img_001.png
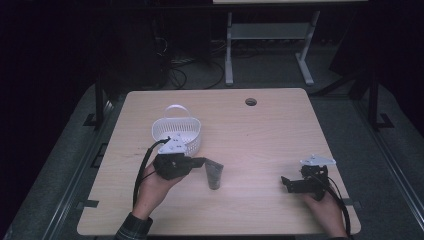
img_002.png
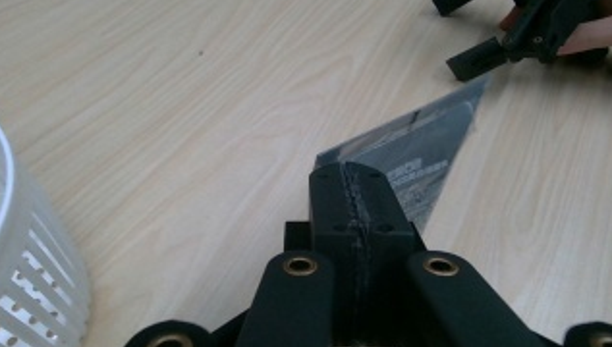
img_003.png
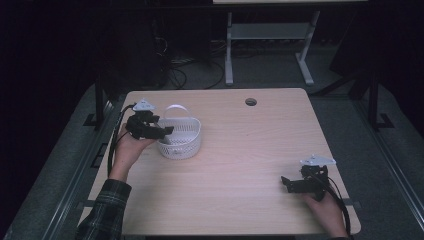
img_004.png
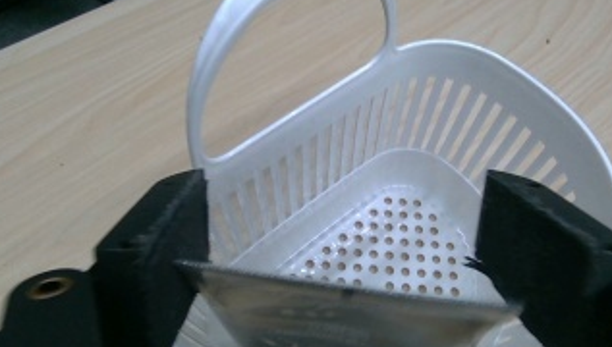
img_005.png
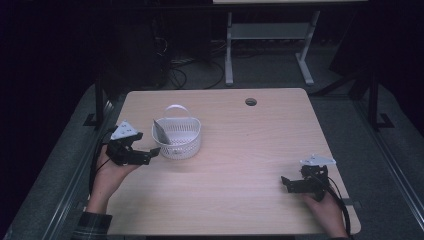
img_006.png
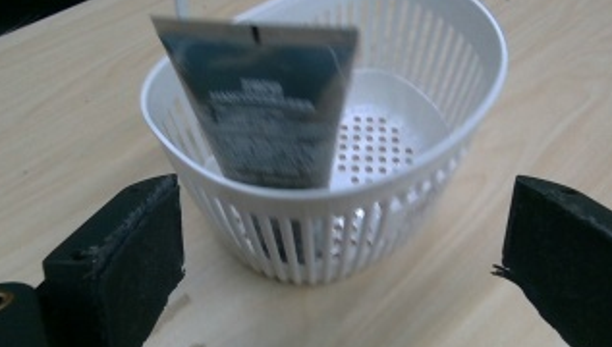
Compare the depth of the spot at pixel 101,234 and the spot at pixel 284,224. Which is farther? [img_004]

the spot at pixel 101,234

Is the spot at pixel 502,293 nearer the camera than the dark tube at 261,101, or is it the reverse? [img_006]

the dark tube at 261,101

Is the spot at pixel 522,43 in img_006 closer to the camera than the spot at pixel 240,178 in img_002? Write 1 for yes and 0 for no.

0

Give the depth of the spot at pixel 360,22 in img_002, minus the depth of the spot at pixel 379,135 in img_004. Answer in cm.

18.1 centimeters

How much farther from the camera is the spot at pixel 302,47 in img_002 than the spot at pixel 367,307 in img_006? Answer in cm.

13.9 centimeters

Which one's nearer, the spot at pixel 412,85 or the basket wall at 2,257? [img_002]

the basket wall at 2,257

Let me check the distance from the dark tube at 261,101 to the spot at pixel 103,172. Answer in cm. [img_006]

18.6 centimeters

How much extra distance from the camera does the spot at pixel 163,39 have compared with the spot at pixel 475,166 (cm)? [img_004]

11.4 centimeters

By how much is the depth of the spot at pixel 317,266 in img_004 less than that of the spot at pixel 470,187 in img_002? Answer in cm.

5.5 centimeters

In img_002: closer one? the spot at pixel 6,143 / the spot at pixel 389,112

the spot at pixel 6,143

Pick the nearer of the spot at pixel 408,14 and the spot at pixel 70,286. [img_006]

the spot at pixel 70,286

